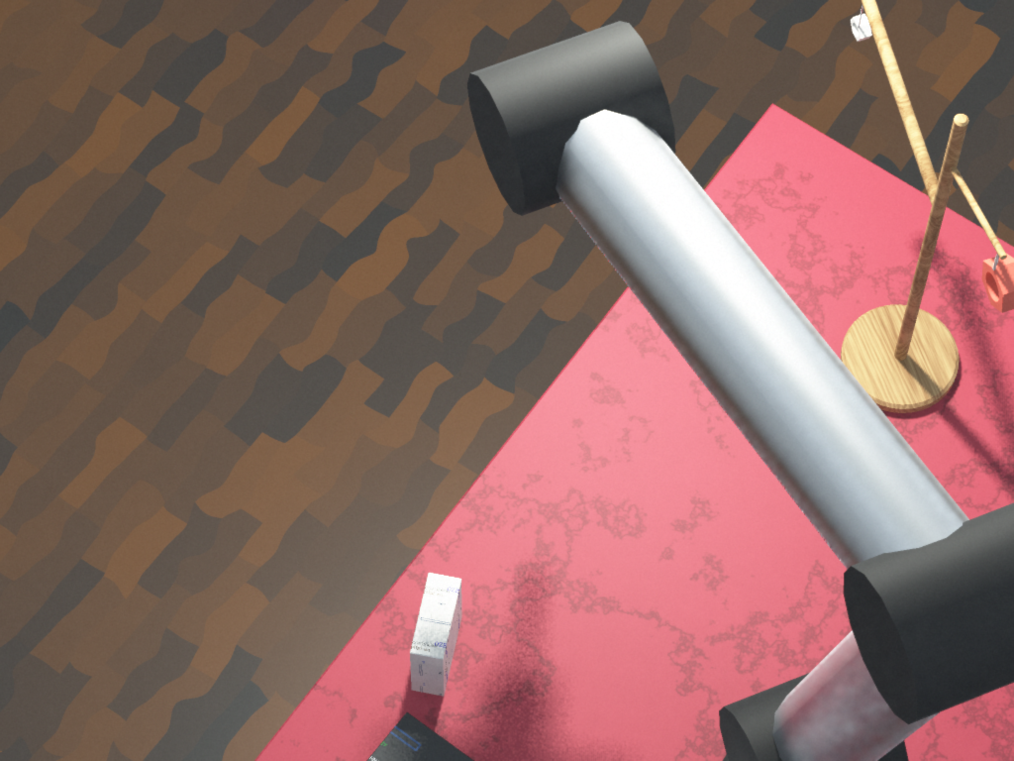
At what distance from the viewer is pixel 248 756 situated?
11.092ft

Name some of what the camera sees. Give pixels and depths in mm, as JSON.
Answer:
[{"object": "nut", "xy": [862, 28], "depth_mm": 2684}]

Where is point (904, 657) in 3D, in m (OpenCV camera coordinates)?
(0.245, 0.171, 1.973)

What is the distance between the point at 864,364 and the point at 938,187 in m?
0.300

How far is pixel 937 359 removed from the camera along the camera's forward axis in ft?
9.332

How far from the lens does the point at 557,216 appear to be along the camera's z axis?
367.9 cm

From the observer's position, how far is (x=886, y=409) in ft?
9.287

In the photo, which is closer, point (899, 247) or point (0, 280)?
point (899, 247)

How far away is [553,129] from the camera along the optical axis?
2209 mm

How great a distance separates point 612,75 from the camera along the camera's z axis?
2219 millimetres

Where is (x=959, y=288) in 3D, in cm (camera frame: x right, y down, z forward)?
(40.8, -8.3, 289.2)

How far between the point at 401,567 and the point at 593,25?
733 millimetres

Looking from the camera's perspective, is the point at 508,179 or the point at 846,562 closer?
the point at 846,562

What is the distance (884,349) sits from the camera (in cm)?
284.8

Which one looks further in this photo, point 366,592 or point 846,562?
point 366,592

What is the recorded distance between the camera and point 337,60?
3.772 m

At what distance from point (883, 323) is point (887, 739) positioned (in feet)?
2.220

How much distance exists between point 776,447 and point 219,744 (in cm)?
143.1
